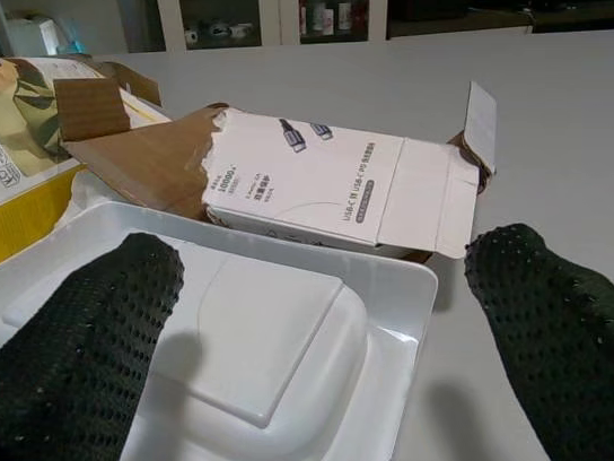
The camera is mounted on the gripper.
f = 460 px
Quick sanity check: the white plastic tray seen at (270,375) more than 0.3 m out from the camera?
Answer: No
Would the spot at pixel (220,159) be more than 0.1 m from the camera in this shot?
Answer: Yes
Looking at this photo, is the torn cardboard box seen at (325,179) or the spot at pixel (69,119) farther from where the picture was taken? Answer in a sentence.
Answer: It would be the spot at pixel (69,119).
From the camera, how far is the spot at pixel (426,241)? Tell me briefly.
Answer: 0.170 m.
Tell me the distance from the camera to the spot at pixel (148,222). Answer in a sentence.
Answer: I'd say 0.199 m.
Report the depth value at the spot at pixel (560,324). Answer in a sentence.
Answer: Its depth is about 0.076 m.
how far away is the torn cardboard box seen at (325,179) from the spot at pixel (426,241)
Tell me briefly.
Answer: approx 0.048 m
